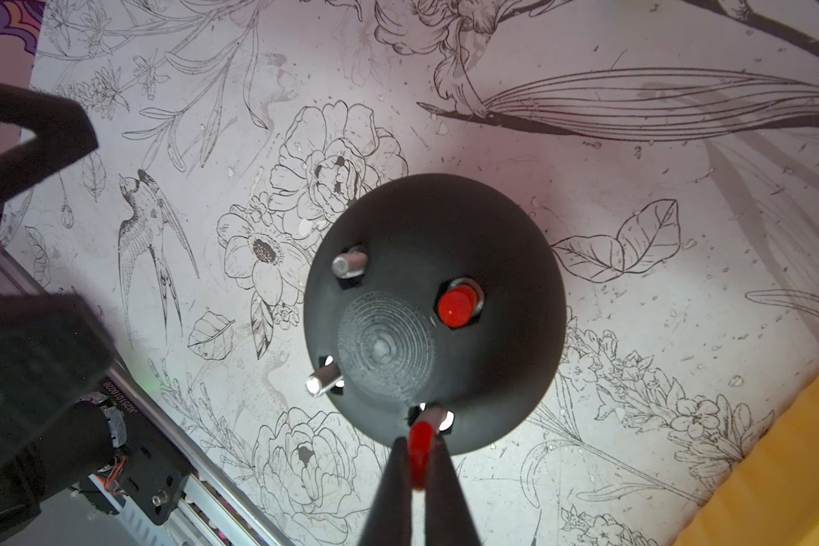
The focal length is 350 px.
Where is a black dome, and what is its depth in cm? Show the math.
Location: (493, 224)
Edges: (304, 297), (566, 327)
Apparent span = √((566 - 304)² + (327 - 297)²) = 264 px
Actual span ≈ 10.1 cm
Distance from the camera = focal length · actual span / apparent span = 350 · 10.1 / 264 = 13.4 cm
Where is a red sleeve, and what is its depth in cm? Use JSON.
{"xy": [419, 451], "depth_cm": 9.3}
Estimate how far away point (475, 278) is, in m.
0.113
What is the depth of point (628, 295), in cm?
19.5
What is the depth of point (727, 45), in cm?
17.2
